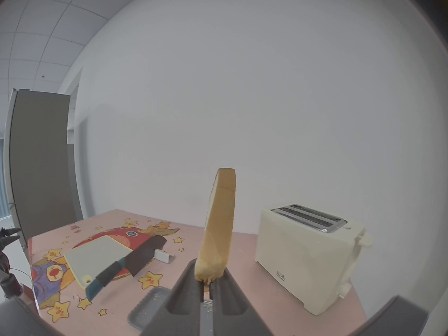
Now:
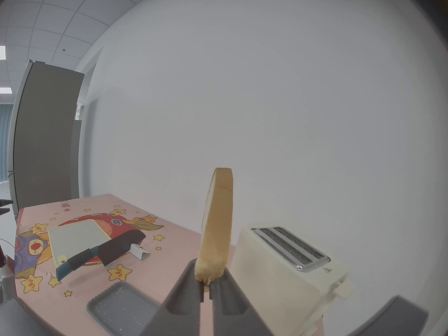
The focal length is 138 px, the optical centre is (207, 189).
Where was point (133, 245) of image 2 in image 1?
[157, 251]
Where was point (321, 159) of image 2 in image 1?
[317, 137]
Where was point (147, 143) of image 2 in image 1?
[148, 152]
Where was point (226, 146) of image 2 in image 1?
[228, 141]
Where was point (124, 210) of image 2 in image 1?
[136, 221]
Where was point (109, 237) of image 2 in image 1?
[129, 249]
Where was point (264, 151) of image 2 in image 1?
[265, 140]
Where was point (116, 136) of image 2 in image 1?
[114, 150]
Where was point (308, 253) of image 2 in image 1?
[327, 219]
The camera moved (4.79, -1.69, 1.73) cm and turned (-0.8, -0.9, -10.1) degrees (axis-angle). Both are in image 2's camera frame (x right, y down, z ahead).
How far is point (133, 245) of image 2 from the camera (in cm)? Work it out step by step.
Match in image 1: (157, 251)
Lens distortion: too large to triangulate
Depth by eye ≈ 36.1 cm
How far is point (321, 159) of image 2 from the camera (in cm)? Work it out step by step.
Match in image 1: (317, 137)
Lens distortion: too large to triangulate
Depth by eye ≈ 33.4 cm
